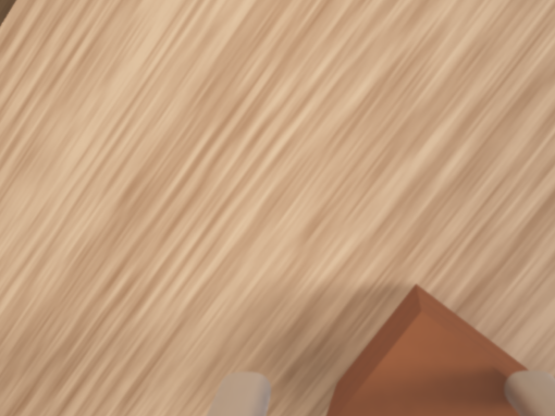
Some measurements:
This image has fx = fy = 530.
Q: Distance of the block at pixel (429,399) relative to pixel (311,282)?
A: Roughly 6.8 cm.
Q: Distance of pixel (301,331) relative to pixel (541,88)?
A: Roughly 12.3 cm.
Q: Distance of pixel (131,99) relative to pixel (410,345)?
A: Roughly 14.4 cm.
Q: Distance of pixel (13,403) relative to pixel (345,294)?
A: Roughly 15.1 cm.
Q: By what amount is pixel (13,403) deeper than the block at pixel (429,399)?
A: Looks like 8.6 cm.
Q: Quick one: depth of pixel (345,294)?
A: 19.8 cm.
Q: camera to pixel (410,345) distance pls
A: 14.6 cm from the camera.
